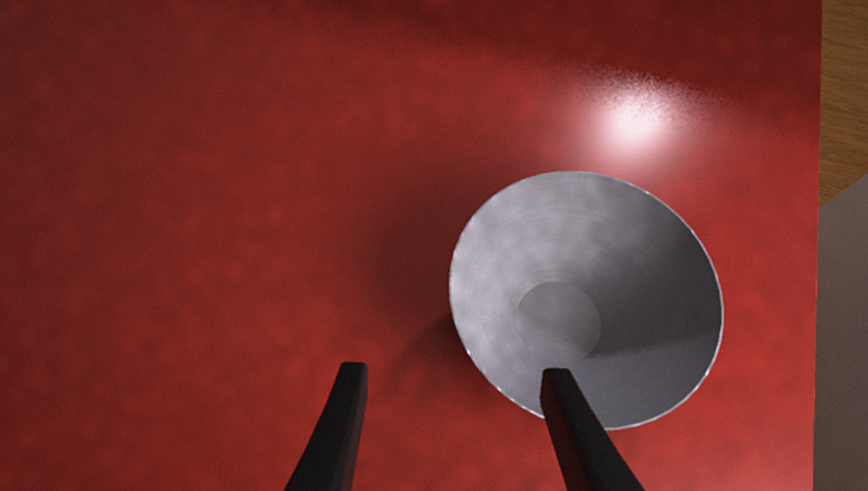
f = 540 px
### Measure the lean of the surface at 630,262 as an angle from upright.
39°

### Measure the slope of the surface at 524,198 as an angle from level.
67°

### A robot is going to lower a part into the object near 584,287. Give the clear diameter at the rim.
186 millimeters

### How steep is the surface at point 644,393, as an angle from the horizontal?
59°

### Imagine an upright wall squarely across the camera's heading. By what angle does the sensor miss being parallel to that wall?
66°

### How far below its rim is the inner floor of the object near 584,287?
85 millimeters

